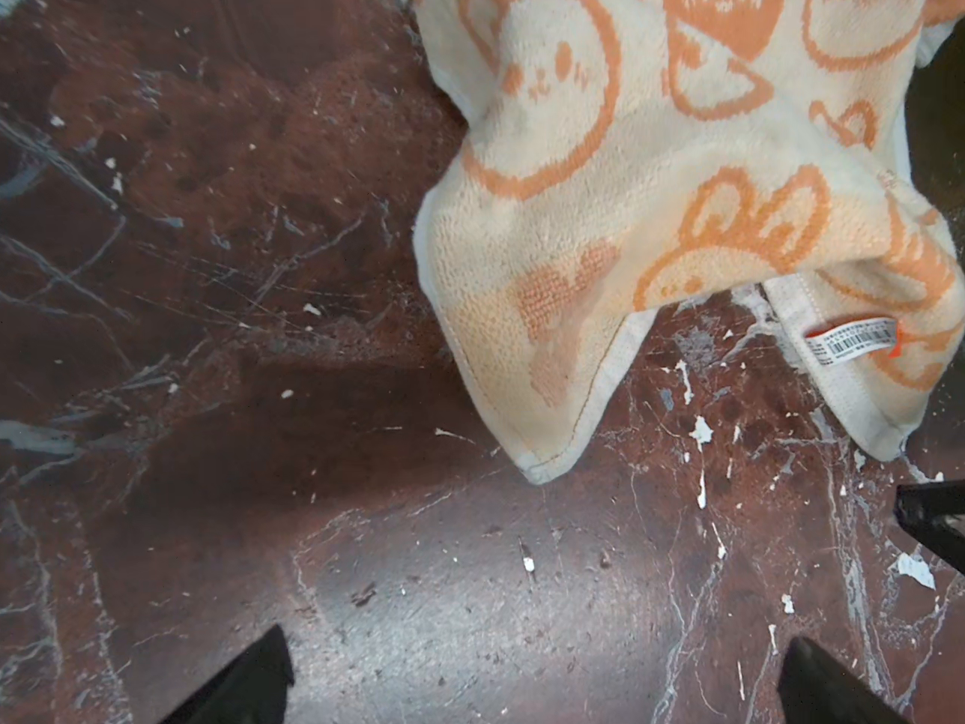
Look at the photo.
Prompt: Swinging the camera left or right: which one points it more at the towel at <676, 80>?
Response: Right

Prompt: To move the towel at <676, 80> toward the frame edge it is already nearest, should the wrist yaw right or left?
Response: Left

